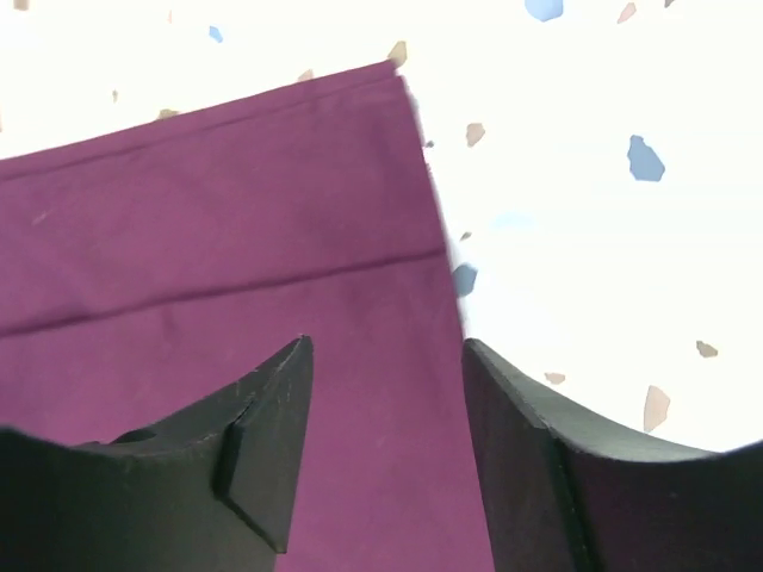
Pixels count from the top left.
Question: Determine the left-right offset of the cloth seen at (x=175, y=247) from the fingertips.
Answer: Probably 10.1 cm to the left.

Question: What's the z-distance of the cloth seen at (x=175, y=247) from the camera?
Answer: About 22.2 cm from the camera.

